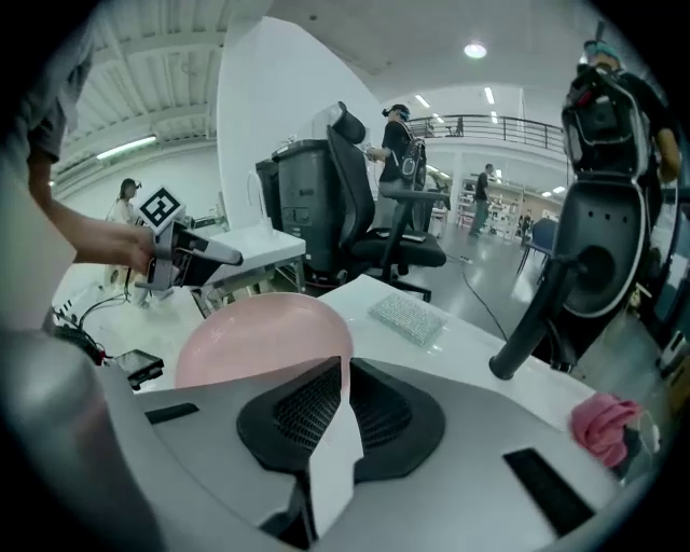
**What's the as-the-crow-flies distance from the spot at pixel (x=382, y=327) to the spot at pixel (x=384, y=249) (m)? Reply in plain English.**
Around 0.517 meters, point to point.

**Is a plate visible?**
Yes.

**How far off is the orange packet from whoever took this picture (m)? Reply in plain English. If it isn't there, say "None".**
None

